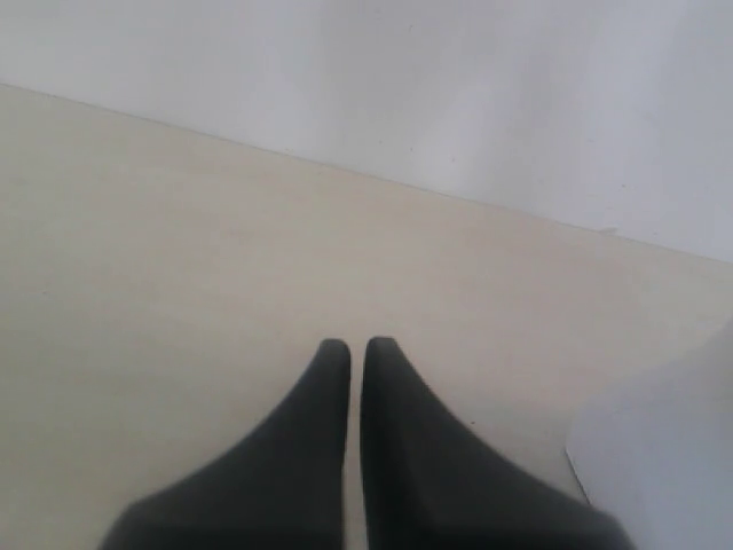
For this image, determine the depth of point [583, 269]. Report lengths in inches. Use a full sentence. Point [583, 269] appears at a camera distance of 25.5 inches.
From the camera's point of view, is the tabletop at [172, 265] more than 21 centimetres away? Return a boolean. True
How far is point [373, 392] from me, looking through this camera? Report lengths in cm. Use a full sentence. Looking through the camera, point [373, 392] is about 9.6 centimetres away.
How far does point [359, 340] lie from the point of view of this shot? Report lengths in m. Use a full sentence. The camera is separated from point [359, 340] by 0.444 metres.
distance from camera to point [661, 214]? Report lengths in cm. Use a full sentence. Point [661, 214] is at a depth of 73.7 centimetres.
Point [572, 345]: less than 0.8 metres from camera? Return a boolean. True
